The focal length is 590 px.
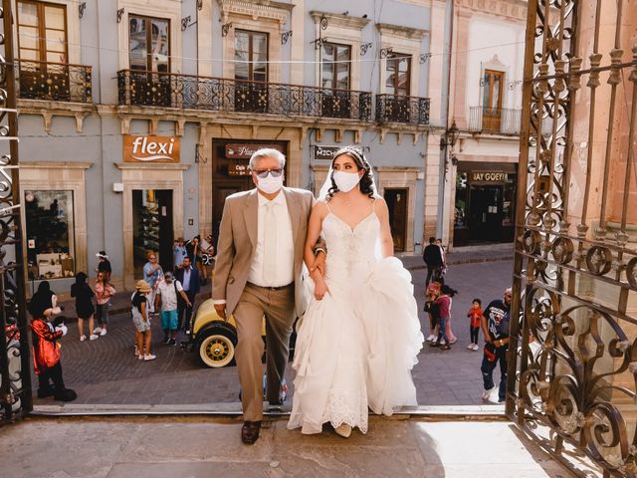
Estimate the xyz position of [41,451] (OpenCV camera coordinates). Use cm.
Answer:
(-161, 123, 343)

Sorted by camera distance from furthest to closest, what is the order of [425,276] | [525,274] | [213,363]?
[425,276], [213,363], [525,274]

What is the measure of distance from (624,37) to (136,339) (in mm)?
8464

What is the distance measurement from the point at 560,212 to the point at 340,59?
15982 millimetres

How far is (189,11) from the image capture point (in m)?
15.8

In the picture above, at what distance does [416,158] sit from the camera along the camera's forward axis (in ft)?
67.8

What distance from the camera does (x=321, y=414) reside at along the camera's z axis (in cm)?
356

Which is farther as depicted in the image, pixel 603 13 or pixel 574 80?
pixel 603 13

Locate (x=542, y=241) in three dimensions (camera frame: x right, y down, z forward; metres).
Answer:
(1.34, 0.01, 3.52)

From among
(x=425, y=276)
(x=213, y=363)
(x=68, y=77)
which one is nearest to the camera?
(x=213, y=363)

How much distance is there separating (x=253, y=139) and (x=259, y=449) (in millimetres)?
14421

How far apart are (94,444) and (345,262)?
1883 mm

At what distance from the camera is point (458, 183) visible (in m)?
21.9

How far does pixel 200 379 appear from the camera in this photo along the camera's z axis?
8.71 meters

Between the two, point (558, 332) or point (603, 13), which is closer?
point (558, 332)

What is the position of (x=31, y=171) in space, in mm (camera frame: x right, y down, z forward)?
(-6770, -1584, 13938)

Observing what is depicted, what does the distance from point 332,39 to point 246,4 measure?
3.10m

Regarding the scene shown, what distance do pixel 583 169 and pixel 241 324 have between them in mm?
2731

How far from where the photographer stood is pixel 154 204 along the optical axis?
16.3m

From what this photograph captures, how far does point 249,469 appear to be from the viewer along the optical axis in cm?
327

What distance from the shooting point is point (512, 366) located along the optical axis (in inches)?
153

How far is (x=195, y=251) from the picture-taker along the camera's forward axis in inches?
610

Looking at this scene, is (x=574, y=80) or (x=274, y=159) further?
(x=274, y=159)
